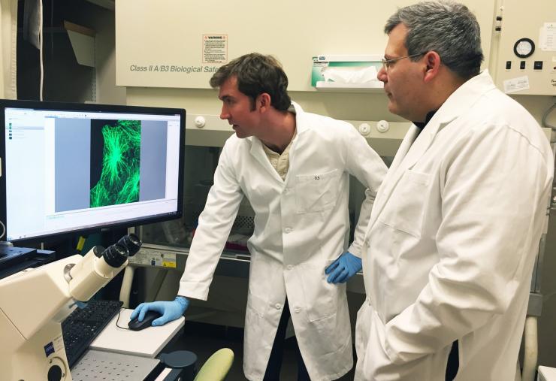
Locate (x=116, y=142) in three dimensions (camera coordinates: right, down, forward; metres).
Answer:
(-0.51, -0.15, 1.41)

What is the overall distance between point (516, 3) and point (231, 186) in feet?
3.79

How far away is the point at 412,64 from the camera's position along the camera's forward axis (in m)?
1.00

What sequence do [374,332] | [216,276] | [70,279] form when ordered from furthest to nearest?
1. [216,276]
2. [374,332]
3. [70,279]

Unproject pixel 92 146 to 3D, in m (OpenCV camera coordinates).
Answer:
(-0.56, -0.13, 1.34)

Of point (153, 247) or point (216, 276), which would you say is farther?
point (216, 276)

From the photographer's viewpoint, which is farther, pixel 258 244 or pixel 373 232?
pixel 258 244

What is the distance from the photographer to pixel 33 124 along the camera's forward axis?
117 centimetres

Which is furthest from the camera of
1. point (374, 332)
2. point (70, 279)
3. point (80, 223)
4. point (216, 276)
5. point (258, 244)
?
point (216, 276)

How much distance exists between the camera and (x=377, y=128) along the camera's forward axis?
162 centimetres

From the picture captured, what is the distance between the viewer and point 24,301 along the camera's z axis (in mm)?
673

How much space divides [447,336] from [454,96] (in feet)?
1.66

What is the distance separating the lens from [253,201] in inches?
62.4

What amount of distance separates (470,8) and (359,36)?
0.38m

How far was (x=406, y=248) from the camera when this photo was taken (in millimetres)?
980

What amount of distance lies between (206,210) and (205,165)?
0.56 meters

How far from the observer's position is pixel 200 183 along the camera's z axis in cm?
213

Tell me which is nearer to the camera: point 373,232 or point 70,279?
point 70,279

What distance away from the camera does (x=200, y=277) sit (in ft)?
4.93

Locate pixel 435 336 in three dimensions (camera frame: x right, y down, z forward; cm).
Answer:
(31, 28, 86)

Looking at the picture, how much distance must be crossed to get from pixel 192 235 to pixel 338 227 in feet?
2.66

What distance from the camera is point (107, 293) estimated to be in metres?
1.71

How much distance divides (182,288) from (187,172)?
786mm
